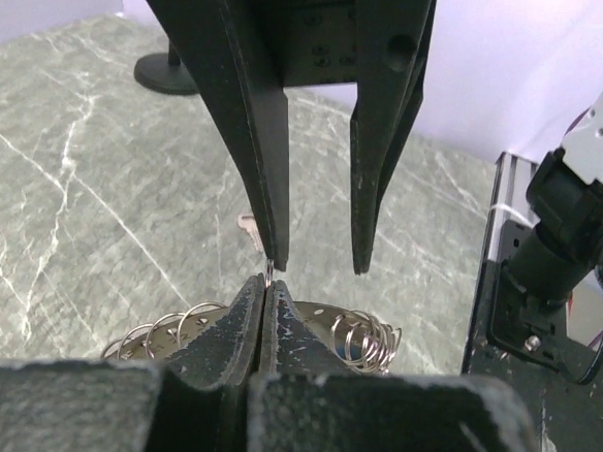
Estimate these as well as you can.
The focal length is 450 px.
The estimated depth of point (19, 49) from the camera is 62cm.
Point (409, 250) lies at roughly 47cm from the camera.
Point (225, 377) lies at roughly 7cm from the camera.
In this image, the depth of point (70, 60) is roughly 62cm.
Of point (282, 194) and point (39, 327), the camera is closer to point (282, 194).
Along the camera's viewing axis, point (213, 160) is 52cm out.
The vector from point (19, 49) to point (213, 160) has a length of 36cm.
